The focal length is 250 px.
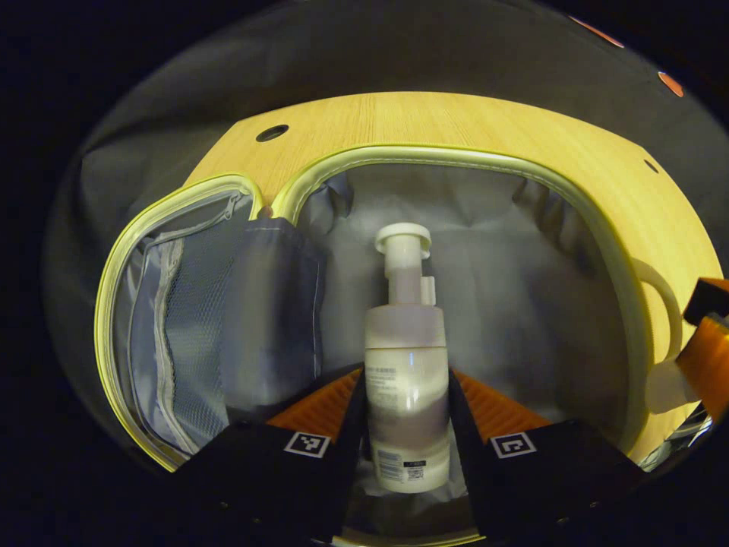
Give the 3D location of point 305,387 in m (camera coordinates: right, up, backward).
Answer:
(-0.039, -0.078, -0.131)

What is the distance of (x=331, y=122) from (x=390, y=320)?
36.5 cm

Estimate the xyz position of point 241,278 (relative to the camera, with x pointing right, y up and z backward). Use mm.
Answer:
(-71, -3, -127)

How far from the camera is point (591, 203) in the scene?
0.122 meters

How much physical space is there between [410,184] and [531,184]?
0.107 m

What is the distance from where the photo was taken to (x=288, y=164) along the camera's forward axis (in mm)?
282

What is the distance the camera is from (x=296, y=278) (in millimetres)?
151

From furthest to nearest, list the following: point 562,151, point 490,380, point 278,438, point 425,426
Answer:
point 562,151, point 490,380, point 425,426, point 278,438

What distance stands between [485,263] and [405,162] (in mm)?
115

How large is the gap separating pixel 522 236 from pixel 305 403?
0.223 metres

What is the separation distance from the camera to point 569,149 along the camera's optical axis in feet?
0.859

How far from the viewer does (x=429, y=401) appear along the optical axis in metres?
0.106

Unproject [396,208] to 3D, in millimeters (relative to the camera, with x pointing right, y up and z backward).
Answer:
(26, 64, -203)

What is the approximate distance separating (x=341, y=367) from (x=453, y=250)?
5.48 inches

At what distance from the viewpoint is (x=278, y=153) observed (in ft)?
0.975

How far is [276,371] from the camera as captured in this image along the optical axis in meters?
0.112

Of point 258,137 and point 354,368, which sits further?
point 258,137

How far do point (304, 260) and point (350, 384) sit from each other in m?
0.095

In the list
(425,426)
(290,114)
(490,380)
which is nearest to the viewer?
(425,426)

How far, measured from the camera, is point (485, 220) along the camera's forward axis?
0.196 m

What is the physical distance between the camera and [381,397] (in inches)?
4.43

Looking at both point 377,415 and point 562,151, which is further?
point 562,151
